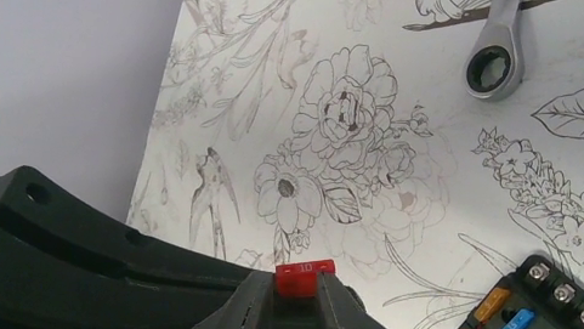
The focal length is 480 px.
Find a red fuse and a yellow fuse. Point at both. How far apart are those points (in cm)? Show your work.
Red fuse: at (296, 278), depth ≈ 15.3 cm
Yellow fuse: at (495, 299), depth ≈ 22.9 cm
Difference across the image ≈ 9.7 cm
Depth difference = 22.9 - 15.3 = 7.6 cm
Total distance = √(difference across the image² + depth difference²) = √(9.7² + 7.6²) = 12.3 cm
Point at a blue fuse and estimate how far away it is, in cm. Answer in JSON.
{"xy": [517, 325], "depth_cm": 22.0}
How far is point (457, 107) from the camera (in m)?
0.288
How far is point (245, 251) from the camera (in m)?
0.450
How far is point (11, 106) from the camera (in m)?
0.585
